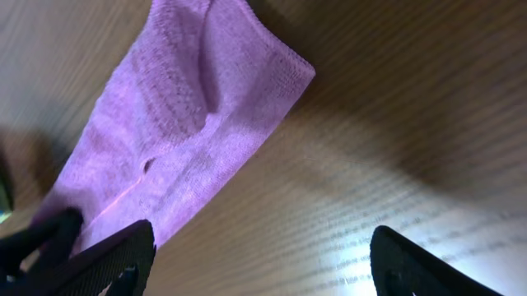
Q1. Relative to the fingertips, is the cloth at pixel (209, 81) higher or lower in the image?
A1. higher

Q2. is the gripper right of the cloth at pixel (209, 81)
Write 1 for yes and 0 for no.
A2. 1

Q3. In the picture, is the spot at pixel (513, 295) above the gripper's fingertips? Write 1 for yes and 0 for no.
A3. 0

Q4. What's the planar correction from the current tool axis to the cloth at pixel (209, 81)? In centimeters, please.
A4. 3.0 cm to the left, 4.1 cm up

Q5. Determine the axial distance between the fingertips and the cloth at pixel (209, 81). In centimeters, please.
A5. 8.5 cm

